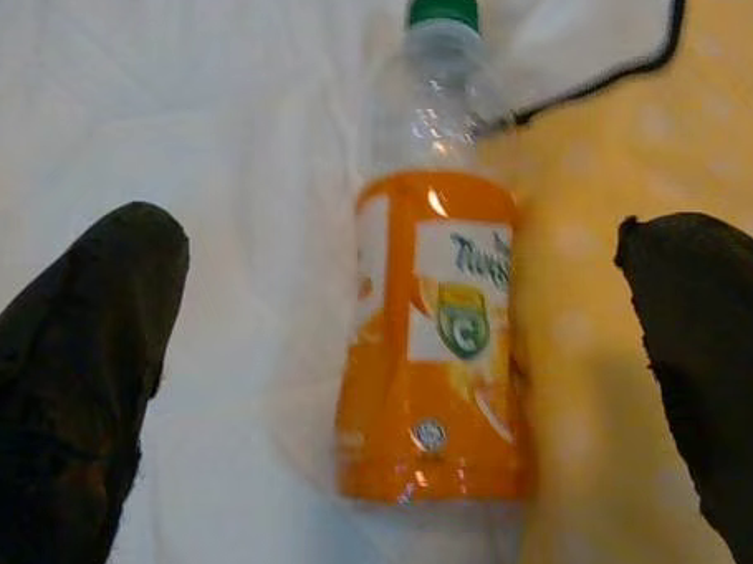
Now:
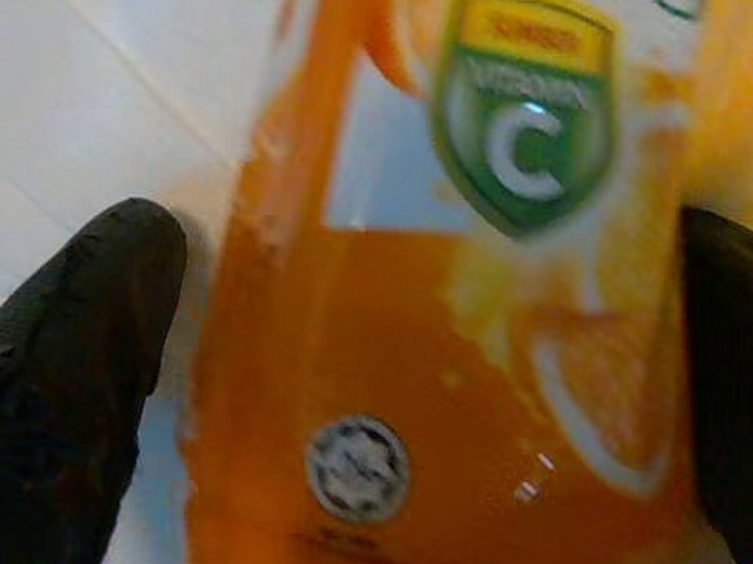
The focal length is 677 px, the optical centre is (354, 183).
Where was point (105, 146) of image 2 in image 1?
[225, 331]
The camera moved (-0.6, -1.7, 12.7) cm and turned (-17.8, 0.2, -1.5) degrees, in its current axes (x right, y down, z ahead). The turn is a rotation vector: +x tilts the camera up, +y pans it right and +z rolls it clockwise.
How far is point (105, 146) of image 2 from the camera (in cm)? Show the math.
Match in image 1: (225, 331)
Lens distortion: small
With the camera's turn undone = (225, 331) rotated by (17.8, -0.2, 1.5) degrees = (224, 115)
Parallax in x = 224 - 105 = 119 px
Pixels from centre = 224 - 354 = -130 px
Depth = (focal length * move right - pixels from centre * move ahead) / parallax = (677 * (-0.6) - (-130) * 12.7) / 119 = (-406.2 - (-1651)) / 119 = 1244.8 / 119 = 10.5 cm
